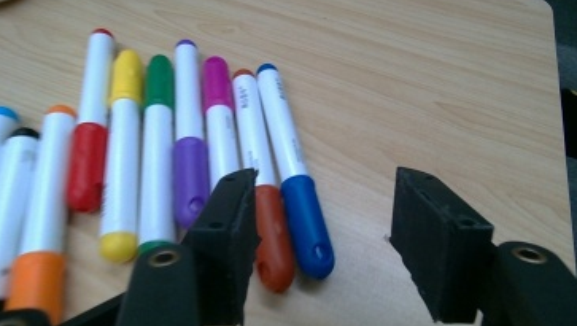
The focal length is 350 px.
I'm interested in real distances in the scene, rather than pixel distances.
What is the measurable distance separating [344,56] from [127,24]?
0.157m

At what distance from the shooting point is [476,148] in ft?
0.655

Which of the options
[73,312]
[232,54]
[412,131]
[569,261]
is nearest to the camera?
[73,312]

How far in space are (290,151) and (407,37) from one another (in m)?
0.155

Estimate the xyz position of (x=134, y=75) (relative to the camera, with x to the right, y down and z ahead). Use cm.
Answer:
(-9.0, -5.1, 20.3)

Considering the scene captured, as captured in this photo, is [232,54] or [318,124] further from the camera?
[232,54]

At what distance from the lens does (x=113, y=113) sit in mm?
184

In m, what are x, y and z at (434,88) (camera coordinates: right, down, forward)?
(0.098, -0.050, 0.229)

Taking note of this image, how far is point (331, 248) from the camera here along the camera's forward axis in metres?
0.146

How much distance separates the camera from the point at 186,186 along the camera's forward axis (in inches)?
6.27

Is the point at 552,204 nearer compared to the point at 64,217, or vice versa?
the point at 64,217

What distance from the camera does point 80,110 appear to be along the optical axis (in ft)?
0.603

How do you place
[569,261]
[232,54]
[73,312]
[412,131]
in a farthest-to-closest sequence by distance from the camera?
[232,54] → [412,131] → [569,261] → [73,312]

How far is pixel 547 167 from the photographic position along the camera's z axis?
194 mm

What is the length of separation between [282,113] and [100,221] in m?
0.105

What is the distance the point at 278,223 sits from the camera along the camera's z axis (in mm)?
151

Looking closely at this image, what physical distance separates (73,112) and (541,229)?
9.93 inches

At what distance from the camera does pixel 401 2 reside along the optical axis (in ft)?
0.960

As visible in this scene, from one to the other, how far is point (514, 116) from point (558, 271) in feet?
0.622

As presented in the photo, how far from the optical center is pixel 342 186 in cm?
17.9

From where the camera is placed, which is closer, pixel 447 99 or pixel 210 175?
pixel 210 175

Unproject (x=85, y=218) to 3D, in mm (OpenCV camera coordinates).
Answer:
(-95, 26, 162)
